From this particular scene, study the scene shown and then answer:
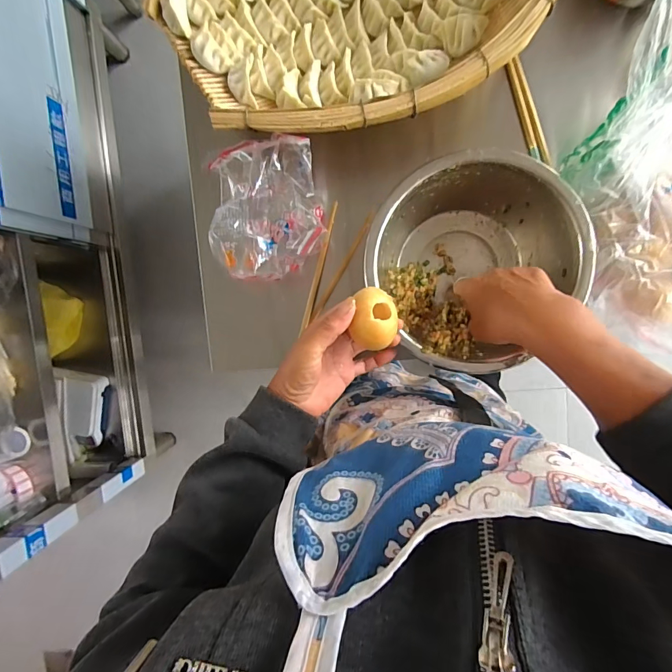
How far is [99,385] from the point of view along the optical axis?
1180 millimetres

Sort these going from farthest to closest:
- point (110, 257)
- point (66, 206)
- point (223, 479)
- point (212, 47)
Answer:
1. point (110, 257)
2. point (66, 206)
3. point (212, 47)
4. point (223, 479)

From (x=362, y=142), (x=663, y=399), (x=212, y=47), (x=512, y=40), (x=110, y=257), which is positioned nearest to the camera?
(x=663, y=399)

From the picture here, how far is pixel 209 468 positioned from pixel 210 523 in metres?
0.050

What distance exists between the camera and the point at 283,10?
18.39 inches

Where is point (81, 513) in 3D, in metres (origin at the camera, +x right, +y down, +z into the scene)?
(-0.654, 0.457, 0.968)

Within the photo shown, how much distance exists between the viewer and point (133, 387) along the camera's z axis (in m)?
1.233

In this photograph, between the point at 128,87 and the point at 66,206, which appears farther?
the point at 128,87

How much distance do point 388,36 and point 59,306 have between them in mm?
1114

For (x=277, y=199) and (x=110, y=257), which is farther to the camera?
(x=110, y=257)

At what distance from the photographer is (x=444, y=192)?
0.465 metres

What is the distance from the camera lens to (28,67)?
891 millimetres

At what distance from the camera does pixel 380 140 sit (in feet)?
1.921

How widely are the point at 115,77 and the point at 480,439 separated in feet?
4.819

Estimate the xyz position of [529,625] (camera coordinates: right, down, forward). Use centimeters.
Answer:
(6.9, 10.3, 13.6)

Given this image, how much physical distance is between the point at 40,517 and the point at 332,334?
1.036 m

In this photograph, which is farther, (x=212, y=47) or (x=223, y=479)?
(x=212, y=47)

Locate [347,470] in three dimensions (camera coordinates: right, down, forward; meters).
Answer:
(0.007, 0.081, 0.230)

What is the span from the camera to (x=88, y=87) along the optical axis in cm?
106.5

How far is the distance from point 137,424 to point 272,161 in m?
1.098

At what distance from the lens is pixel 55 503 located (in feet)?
3.176

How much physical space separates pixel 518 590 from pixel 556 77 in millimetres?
693

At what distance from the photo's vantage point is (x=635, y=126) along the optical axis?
1.146ft
